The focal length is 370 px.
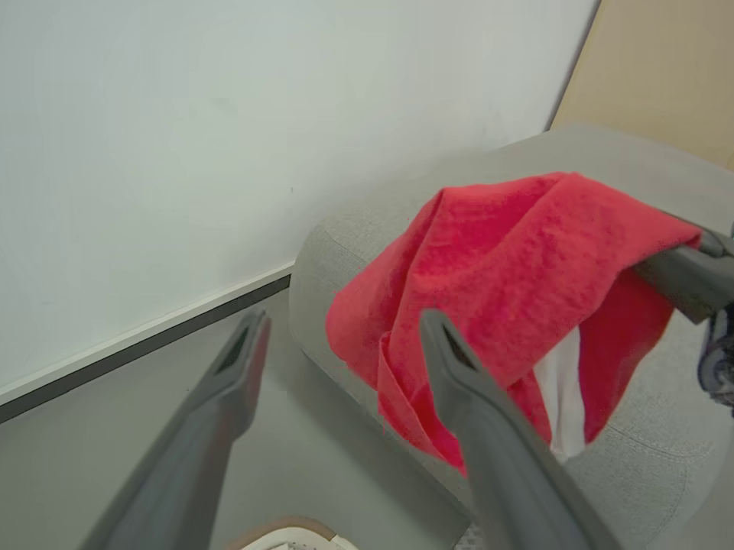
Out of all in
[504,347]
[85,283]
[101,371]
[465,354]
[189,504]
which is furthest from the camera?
[101,371]

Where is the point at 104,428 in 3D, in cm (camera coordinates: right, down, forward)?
(-44.8, 26.2, 58.3)

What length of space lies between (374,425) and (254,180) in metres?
0.498

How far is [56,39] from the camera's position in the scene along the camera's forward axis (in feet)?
1.323

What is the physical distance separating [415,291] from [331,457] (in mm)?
529

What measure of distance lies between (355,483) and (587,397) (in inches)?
18.97

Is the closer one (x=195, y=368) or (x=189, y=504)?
(x=189, y=504)

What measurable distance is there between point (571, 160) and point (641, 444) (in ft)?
2.006

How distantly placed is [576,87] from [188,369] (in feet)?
4.840

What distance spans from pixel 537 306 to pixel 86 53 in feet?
1.892

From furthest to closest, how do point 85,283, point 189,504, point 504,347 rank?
point 85,283, point 504,347, point 189,504

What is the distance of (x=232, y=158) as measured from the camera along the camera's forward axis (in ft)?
2.144

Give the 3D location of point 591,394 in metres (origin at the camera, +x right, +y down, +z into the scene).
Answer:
(0.120, 0.064, 0.204)

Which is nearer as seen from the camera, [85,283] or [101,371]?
[85,283]

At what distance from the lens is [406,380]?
0.185m

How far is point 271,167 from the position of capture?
725mm

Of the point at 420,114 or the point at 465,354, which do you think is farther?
the point at 420,114

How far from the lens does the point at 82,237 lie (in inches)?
20.73

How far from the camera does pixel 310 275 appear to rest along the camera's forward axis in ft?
1.794

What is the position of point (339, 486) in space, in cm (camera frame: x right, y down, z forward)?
(-4.3, 33.7, 57.3)

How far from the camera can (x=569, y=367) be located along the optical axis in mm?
198

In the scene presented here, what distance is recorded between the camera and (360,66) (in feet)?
2.510

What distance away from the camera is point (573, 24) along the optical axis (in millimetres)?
1333
